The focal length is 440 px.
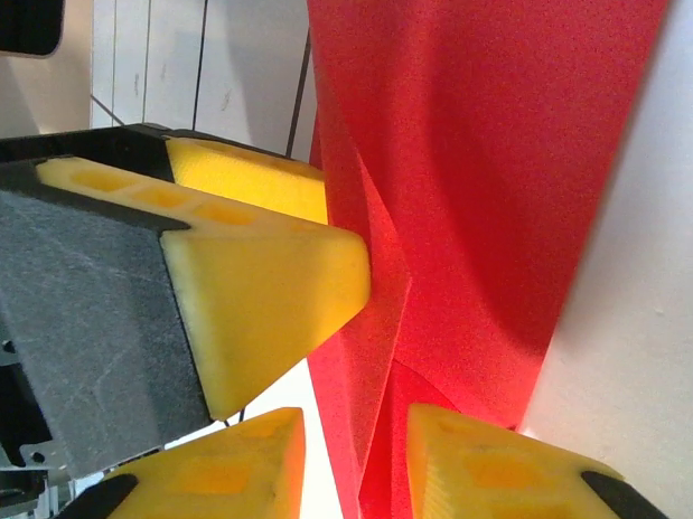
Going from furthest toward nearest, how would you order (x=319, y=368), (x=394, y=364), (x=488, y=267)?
(x=319, y=368), (x=394, y=364), (x=488, y=267)

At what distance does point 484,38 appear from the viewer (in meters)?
0.099

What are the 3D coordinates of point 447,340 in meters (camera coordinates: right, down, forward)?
(0.025, 0.020, 0.111)

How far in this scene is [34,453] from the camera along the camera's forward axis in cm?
9.3

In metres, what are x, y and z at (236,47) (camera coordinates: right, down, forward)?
(-0.048, -0.093, 0.194)

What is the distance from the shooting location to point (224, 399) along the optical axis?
7.6cm

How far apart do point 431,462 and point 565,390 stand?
39mm

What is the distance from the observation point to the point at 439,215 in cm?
11.1

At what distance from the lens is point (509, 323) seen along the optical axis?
98 millimetres

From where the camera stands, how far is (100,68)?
1.369ft

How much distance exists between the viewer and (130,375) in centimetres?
7.5

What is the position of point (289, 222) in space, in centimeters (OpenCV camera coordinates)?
(-1.1, -0.7, 8.6)

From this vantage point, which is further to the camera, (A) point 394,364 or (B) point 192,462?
(A) point 394,364

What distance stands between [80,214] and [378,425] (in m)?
0.096

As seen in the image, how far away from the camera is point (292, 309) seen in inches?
3.15

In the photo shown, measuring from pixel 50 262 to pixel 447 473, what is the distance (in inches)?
2.69

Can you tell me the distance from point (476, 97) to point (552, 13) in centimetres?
2.1

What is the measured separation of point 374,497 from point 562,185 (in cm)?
10.2

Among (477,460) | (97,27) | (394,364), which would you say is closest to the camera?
(477,460)

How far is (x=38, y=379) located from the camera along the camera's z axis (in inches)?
3.00

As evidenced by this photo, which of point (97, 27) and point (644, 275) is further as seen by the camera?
point (97, 27)

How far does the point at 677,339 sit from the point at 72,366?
0.338ft

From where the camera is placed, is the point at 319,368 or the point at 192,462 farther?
the point at 319,368
